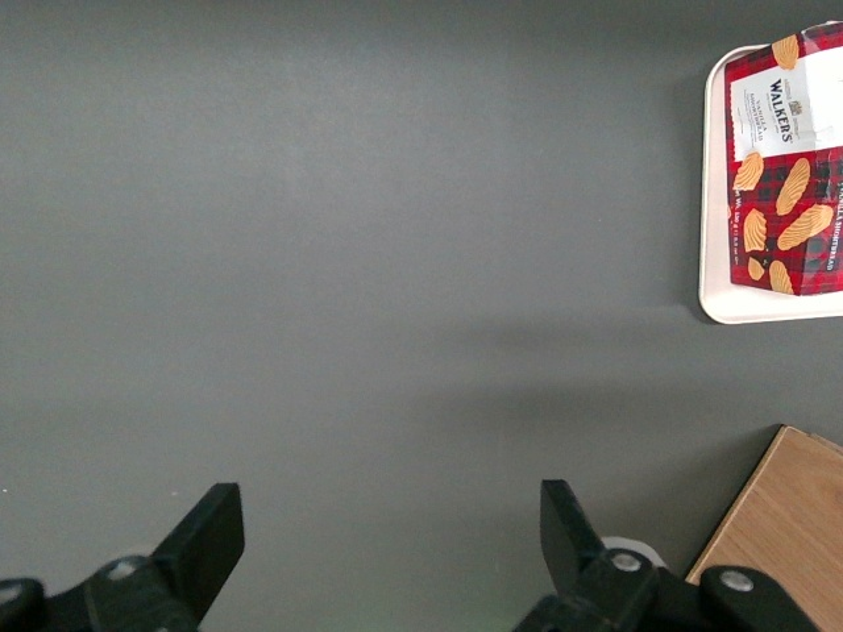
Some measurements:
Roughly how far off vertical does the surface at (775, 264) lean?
5 deg
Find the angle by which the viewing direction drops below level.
78 deg
